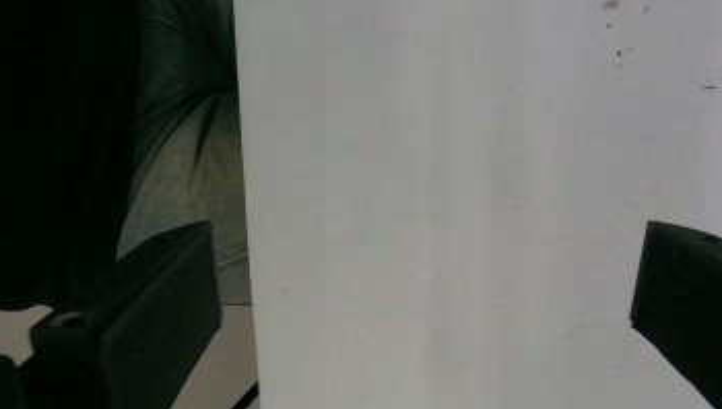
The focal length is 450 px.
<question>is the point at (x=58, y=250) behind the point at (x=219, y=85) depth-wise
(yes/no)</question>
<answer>No</answer>
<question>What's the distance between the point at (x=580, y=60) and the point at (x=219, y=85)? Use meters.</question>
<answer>The vector from the point at (x=580, y=60) to the point at (x=219, y=85) has a length of 0.322 meters.</answer>
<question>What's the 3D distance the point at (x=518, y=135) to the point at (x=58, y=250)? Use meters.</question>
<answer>Measured in 3D, the distance from the point at (x=518, y=135) to the point at (x=58, y=250) is 0.324 meters.</answer>
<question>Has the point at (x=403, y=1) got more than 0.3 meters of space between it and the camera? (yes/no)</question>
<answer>No</answer>
